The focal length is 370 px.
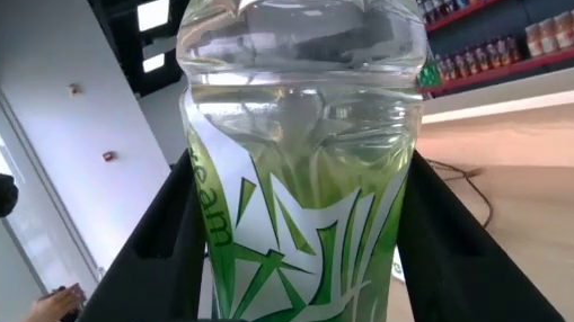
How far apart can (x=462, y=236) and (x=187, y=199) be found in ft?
0.219

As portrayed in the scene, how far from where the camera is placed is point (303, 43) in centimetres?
8.3

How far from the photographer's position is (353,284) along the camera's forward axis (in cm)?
9.6

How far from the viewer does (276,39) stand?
0.270 ft

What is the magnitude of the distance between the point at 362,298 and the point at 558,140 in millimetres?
755

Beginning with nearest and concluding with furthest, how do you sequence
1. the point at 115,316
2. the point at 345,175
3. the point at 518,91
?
the point at 115,316 → the point at 345,175 → the point at 518,91

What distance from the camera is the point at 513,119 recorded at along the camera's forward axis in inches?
30.09

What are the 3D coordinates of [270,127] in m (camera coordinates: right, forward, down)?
(-0.004, 0.082, -0.007)

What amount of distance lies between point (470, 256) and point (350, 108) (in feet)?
0.137

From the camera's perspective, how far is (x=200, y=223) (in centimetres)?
9.7

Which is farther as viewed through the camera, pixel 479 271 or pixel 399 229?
pixel 399 229

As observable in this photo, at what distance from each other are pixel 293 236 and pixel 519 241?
0.558m

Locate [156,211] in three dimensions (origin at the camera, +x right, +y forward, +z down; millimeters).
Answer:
(-32, 90, 12)

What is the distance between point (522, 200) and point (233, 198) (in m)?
0.682

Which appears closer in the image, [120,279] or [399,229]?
[120,279]

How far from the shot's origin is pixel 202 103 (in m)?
0.086

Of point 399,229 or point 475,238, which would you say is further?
point 399,229

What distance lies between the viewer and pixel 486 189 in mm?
735

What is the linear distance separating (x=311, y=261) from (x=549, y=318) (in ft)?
0.155

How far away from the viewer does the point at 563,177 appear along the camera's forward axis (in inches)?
25.52

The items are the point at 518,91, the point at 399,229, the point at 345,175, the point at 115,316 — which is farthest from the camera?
the point at 518,91

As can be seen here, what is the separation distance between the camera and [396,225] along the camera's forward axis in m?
0.100

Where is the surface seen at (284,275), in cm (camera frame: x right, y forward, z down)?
(0.0, 9.3, 2.9)
